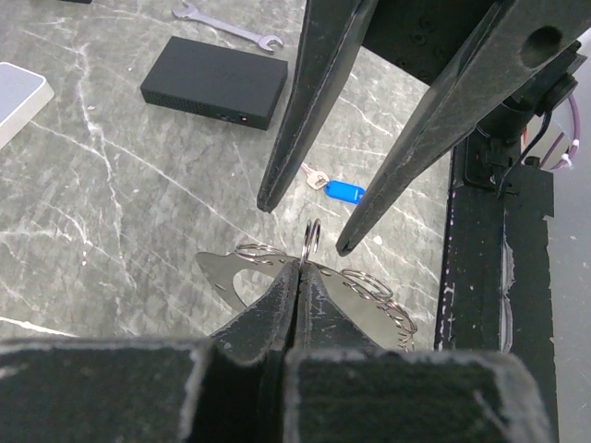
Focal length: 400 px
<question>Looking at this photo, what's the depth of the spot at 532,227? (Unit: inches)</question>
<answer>17.4</answer>
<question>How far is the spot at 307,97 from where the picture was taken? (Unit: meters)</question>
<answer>0.113</answer>
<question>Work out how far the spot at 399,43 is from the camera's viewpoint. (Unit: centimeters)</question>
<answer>14.7</answer>
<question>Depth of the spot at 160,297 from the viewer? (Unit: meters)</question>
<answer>0.399</answer>
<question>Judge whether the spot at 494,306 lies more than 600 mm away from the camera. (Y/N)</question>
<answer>N</answer>
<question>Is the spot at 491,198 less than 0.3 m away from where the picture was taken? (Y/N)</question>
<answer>N</answer>
